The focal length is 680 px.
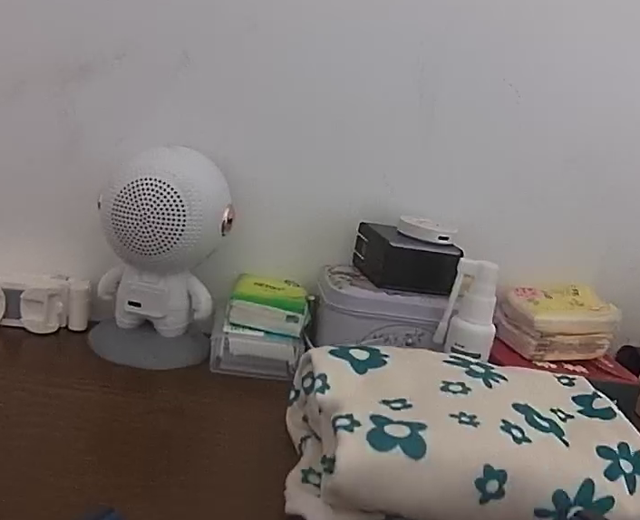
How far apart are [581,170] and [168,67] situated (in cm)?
30.5

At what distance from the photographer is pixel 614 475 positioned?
26.0 centimetres

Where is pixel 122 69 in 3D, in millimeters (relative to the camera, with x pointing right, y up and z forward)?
(-133, 132, 433)

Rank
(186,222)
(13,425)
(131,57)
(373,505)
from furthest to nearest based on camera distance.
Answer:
(131,57) → (186,222) → (13,425) → (373,505)

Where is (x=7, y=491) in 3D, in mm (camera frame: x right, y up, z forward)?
(-134, -94, 253)

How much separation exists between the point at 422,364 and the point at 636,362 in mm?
267

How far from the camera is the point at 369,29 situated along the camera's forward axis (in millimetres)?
441

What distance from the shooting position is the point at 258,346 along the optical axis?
410 mm

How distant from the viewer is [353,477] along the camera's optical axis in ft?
0.775

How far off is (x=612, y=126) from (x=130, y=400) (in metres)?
0.388

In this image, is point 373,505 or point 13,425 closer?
point 373,505

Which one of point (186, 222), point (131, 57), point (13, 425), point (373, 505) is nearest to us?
point (373, 505)

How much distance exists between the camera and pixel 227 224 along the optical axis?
41.3 centimetres

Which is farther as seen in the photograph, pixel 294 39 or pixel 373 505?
pixel 294 39

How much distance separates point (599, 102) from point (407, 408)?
0.318 meters

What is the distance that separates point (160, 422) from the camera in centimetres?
33.7

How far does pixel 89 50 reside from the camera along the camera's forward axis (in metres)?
0.427

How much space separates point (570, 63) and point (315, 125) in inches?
7.57

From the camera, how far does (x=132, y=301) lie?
1.353 feet

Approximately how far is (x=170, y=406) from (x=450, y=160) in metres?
0.255

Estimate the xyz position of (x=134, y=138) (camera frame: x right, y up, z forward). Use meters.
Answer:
(-0.126, 0.085, 0.445)

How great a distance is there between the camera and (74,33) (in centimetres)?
42.3

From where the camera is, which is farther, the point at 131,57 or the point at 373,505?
the point at 131,57
